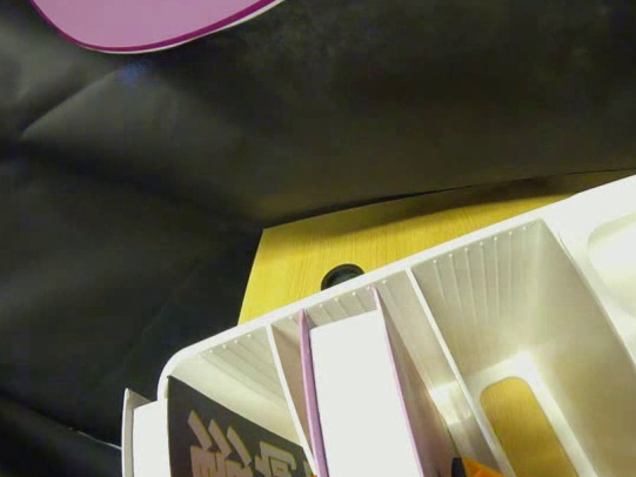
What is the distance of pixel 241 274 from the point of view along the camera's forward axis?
0.510 metres

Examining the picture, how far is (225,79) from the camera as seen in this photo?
266 millimetres

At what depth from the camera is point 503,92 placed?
26.7 cm

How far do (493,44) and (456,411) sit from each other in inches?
13.34

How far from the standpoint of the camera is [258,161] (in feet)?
1.144

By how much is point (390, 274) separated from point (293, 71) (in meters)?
0.189

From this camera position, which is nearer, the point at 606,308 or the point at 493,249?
the point at 606,308

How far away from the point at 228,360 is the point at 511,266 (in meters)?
0.186

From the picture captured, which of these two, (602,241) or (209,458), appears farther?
(602,241)

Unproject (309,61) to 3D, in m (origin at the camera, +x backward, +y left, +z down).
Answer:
(-0.253, 0.014, -0.150)

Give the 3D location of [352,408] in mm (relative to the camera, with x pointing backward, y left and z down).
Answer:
(-107, -9, 60)

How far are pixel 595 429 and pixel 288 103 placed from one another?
0.362 meters

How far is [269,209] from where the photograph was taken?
42.0 centimetres

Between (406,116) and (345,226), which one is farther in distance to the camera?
(345,226)

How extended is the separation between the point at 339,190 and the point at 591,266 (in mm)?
272

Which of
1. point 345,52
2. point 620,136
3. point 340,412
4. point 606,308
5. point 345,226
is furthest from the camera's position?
point 345,226

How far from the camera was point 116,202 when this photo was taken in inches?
14.25

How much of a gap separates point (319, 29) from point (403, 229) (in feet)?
0.935

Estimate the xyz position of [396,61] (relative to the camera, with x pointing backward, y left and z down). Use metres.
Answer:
(-0.251, -0.049, -0.153)

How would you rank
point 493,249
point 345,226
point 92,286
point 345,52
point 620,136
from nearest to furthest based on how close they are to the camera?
1. point 493,249
2. point 345,52
3. point 620,136
4. point 92,286
5. point 345,226

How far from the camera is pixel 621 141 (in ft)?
0.970

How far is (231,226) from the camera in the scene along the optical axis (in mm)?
449

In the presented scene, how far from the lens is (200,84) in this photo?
268 mm
